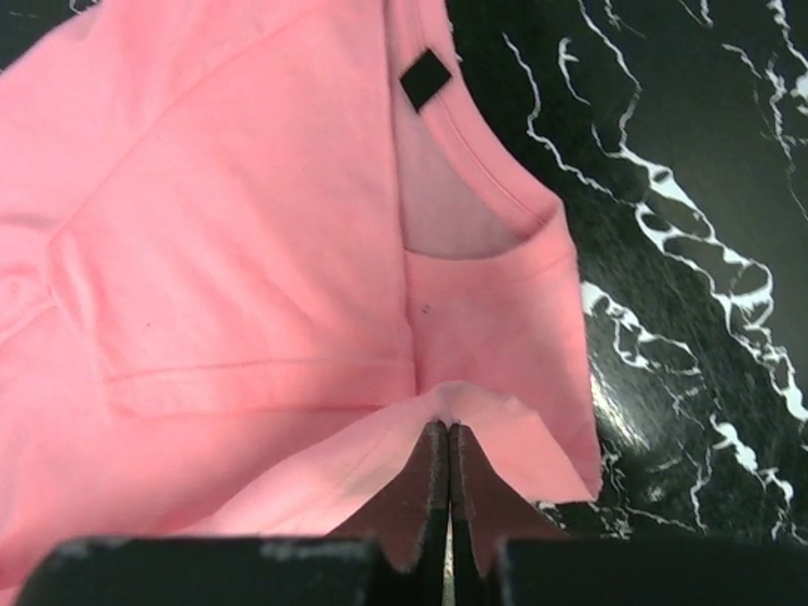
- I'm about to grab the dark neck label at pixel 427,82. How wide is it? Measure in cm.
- 2.0 cm.
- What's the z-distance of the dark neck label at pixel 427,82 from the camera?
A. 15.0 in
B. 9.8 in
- B. 9.8 in
